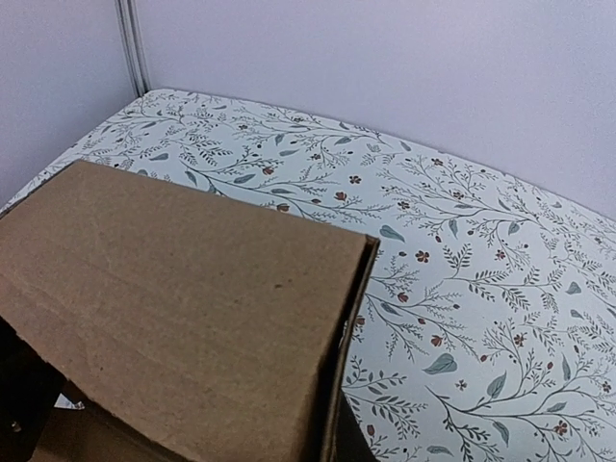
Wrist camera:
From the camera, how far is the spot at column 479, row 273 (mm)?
roughly 335 millimeters
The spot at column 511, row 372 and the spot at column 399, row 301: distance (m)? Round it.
roughly 0.14 meters
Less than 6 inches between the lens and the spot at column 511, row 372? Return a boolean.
false
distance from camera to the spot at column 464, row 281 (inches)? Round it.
roughly 13 inches
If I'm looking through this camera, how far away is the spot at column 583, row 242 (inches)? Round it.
roughly 15 inches
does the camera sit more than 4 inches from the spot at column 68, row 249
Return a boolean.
false
